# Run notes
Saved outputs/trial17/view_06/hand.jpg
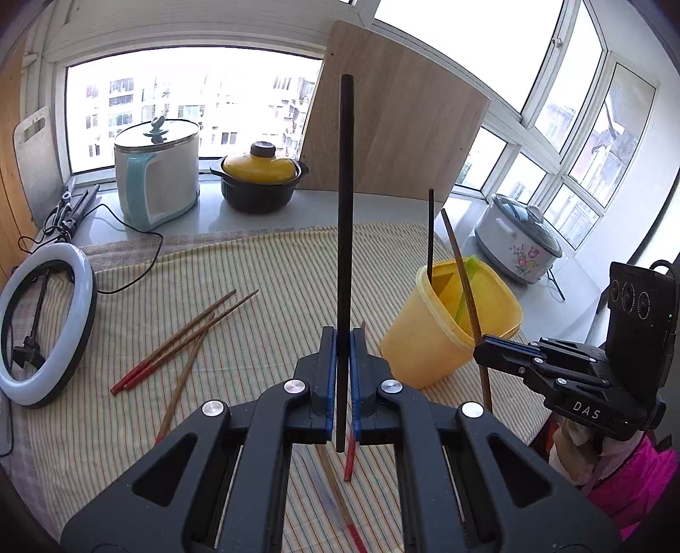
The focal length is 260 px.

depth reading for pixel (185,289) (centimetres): 31
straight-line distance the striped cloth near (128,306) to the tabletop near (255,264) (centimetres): 20
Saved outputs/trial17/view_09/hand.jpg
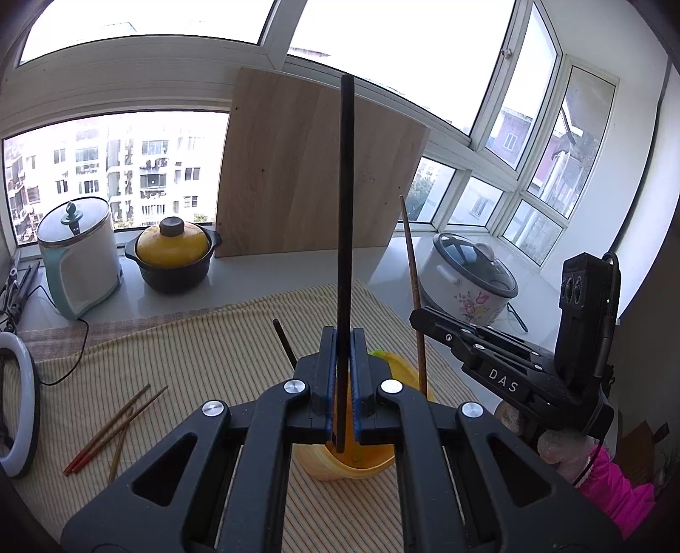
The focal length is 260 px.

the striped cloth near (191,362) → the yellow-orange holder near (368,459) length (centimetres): 29
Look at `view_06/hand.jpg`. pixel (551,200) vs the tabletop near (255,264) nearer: tabletop near (255,264)
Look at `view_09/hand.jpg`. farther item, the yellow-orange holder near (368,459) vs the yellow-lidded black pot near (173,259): yellow-lidded black pot
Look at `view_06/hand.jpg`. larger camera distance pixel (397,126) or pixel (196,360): pixel (397,126)
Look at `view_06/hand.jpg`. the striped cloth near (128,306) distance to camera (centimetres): 26
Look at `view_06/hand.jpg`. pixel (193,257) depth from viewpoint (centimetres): 35
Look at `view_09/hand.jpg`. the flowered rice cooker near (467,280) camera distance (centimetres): 54
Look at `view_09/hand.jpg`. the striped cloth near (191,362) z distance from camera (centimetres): 33
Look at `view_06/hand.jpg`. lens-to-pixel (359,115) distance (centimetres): 52
